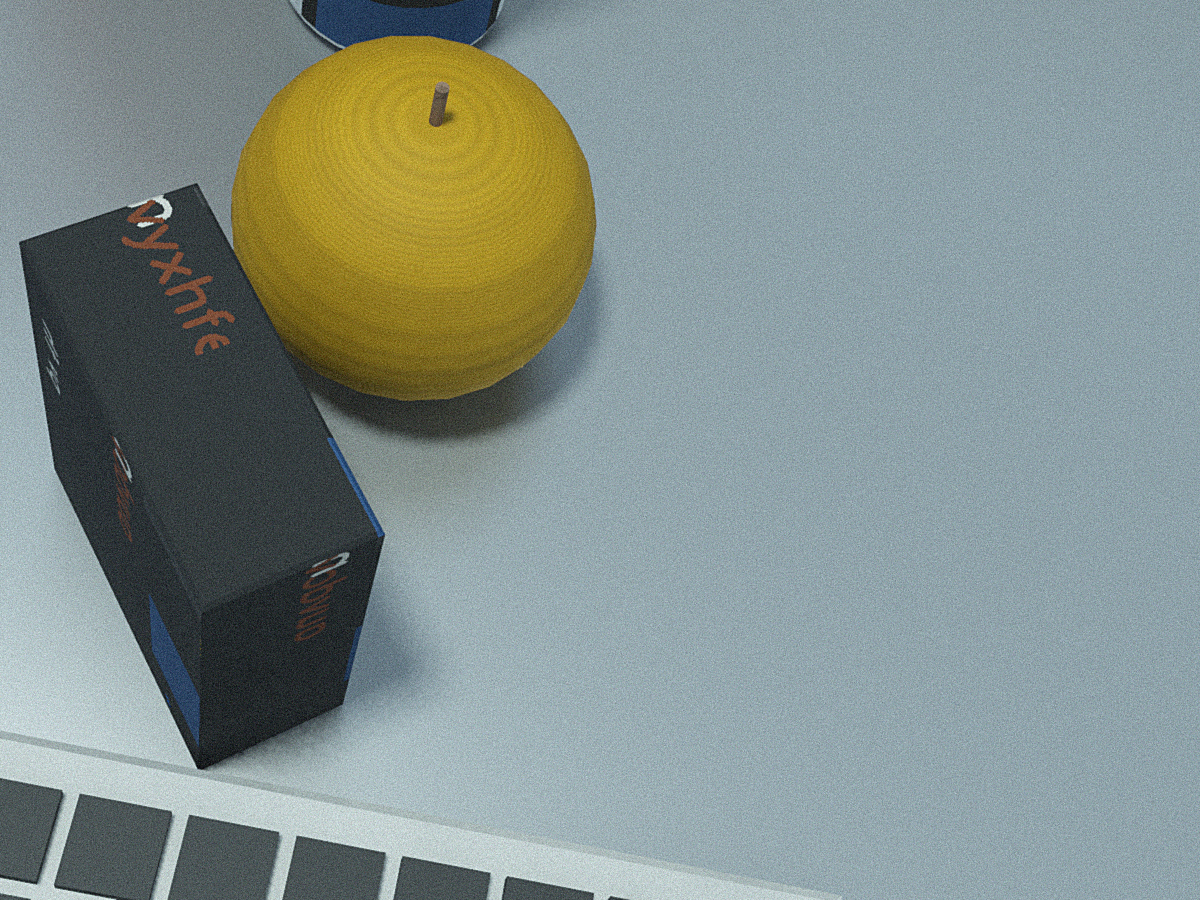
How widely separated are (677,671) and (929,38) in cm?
18.5

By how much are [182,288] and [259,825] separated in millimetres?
99

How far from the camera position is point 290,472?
26.8cm

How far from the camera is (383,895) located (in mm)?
315

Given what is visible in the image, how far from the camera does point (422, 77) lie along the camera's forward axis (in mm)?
330

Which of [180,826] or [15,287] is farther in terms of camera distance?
[15,287]

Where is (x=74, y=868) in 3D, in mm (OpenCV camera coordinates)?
(-89, 71, 303)

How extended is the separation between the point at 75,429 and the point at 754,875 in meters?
0.153

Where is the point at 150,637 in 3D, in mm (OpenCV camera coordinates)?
(-80, 33, 318)

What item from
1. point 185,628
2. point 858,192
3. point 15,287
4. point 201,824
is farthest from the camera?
point 858,192

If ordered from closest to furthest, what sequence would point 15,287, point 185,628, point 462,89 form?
1. point 185,628
2. point 462,89
3. point 15,287

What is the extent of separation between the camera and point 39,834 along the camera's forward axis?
304 mm

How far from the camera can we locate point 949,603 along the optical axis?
379 mm

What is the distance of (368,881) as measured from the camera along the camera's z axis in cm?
31.2

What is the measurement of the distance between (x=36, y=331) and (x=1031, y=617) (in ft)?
0.696

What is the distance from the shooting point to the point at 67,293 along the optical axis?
274 millimetres

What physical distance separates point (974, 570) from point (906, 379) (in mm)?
47

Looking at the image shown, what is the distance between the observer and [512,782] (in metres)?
0.343

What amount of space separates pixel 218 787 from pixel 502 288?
10.3 centimetres

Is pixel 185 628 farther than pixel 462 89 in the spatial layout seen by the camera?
No

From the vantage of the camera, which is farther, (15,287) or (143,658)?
(15,287)

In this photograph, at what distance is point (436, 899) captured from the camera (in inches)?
12.33

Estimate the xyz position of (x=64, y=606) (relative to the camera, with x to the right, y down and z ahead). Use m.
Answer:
(-0.102, 0.030, 0.340)
